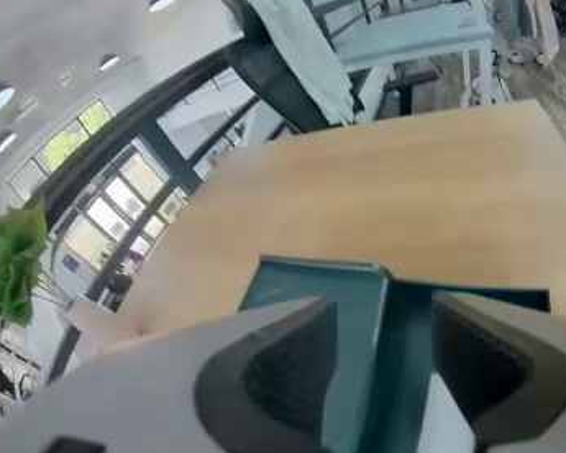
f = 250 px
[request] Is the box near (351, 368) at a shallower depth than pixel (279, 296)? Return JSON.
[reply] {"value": true}
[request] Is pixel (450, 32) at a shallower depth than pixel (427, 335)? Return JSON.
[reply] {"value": false}
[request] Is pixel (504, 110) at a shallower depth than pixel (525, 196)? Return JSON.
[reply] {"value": false}
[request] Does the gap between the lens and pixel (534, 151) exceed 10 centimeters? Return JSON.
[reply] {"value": true}
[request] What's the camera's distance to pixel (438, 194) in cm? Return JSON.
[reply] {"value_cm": 28.7}
